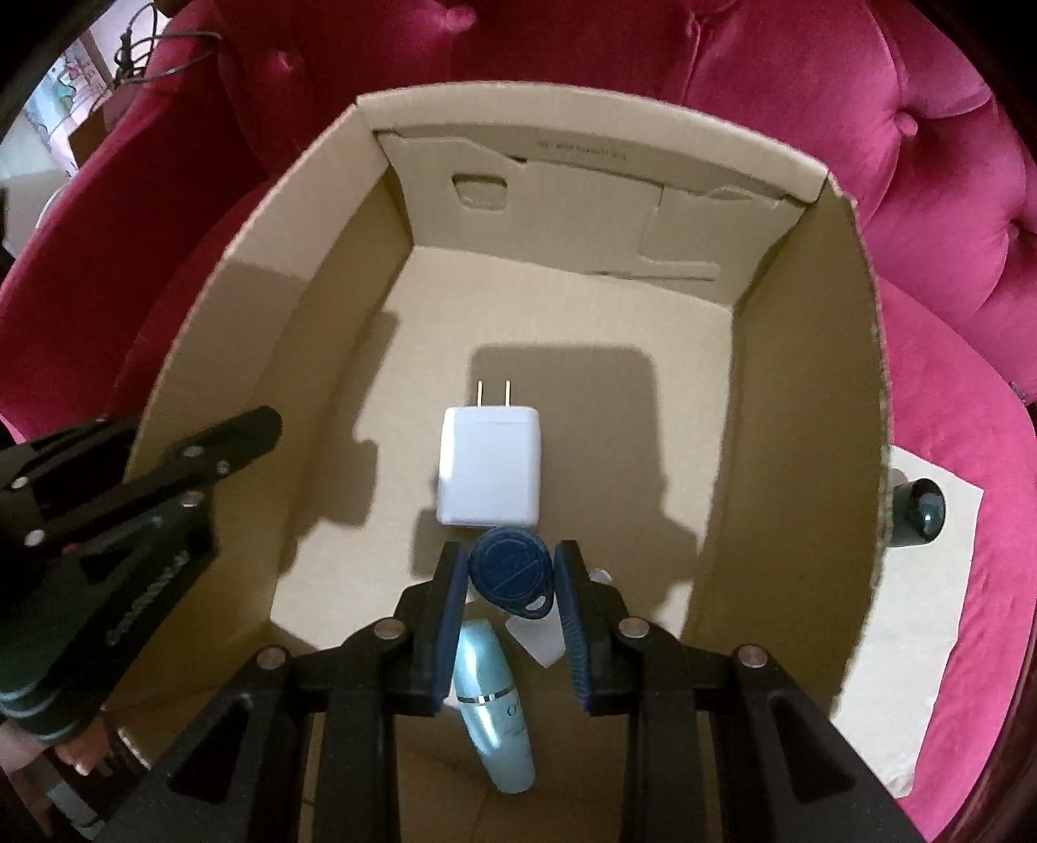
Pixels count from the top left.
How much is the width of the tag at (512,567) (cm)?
~2.5 cm.
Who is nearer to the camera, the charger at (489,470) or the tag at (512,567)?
The tag.
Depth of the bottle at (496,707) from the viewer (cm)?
~13.8 cm.
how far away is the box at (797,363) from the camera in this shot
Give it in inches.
~4.9 in.
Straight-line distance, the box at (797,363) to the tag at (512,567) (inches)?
~5.1 in.
